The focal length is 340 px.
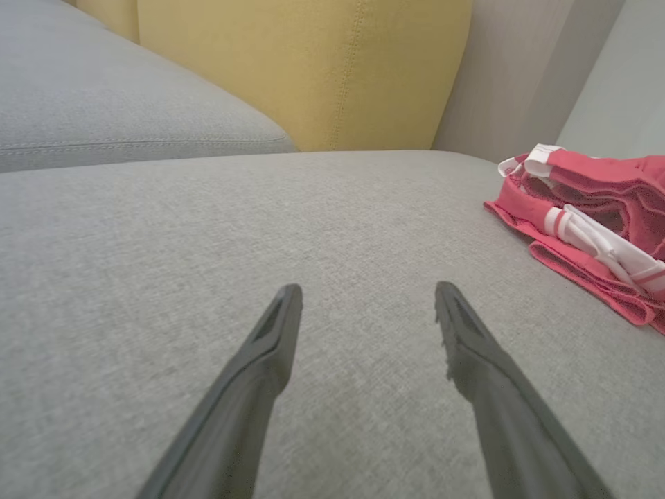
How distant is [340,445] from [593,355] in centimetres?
14.3

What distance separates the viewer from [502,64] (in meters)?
0.63

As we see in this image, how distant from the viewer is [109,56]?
644 mm

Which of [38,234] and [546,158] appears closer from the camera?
[38,234]

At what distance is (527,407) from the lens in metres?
0.06

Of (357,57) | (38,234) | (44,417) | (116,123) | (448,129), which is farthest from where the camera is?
(448,129)

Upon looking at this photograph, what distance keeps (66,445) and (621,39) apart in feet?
3.37

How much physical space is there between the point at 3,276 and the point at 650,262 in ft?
1.04

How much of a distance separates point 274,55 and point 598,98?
71.4cm

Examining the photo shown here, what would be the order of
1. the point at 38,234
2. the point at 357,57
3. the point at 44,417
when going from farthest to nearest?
the point at 357,57, the point at 38,234, the point at 44,417

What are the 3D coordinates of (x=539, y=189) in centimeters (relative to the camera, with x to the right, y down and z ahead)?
(15.7, -4.6, 24.3)

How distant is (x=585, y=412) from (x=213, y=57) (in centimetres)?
94.0

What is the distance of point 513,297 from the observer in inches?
7.11

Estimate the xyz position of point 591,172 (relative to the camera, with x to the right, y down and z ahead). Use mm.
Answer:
(176, -53, 214)

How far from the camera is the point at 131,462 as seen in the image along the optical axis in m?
0.09

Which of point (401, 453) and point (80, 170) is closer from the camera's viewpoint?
point (401, 453)

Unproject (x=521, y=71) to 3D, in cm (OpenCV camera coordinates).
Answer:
(35.3, -33.5, 60.6)

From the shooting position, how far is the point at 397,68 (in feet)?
1.86

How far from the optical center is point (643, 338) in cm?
18.2

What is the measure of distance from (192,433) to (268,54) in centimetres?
71.4

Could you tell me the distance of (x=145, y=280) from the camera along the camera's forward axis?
0.14 meters

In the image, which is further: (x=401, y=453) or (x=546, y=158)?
(x=546, y=158)

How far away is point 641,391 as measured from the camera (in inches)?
5.65
